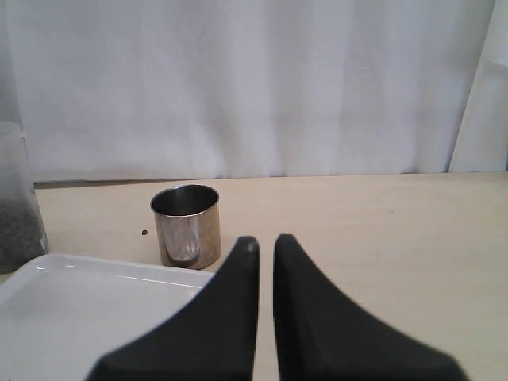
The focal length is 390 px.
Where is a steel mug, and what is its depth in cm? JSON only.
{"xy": [191, 204], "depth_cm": 52.2}
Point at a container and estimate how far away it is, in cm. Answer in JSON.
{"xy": [24, 241], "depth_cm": 48.3}
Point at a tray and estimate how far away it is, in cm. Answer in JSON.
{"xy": [71, 309], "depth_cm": 42.0}
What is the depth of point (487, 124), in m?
0.680
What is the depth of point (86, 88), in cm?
66.3
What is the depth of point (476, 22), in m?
0.613
